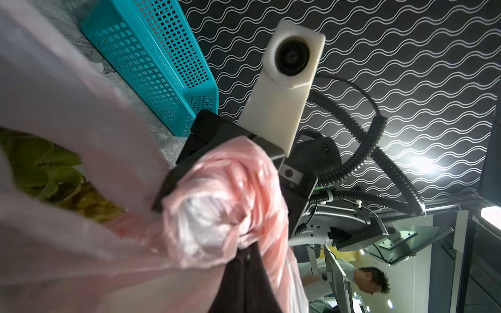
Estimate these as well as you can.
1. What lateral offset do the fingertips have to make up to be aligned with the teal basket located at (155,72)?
16.6 centimeters to the left
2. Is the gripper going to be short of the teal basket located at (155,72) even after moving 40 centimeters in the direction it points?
nope
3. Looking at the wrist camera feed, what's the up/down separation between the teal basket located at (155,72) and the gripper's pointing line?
5.9 centimeters up
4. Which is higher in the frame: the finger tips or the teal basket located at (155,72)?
the teal basket located at (155,72)
